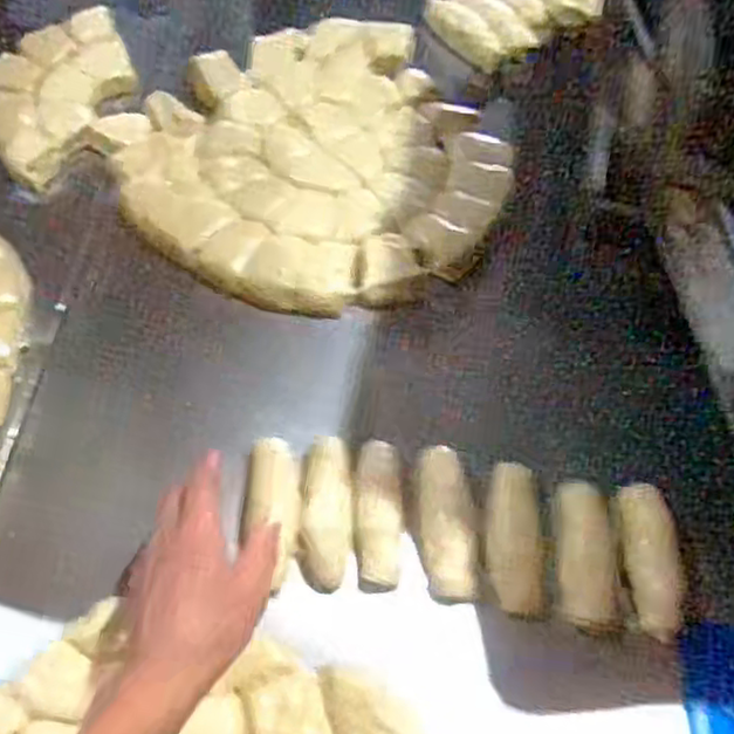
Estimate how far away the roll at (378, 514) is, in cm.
55.5
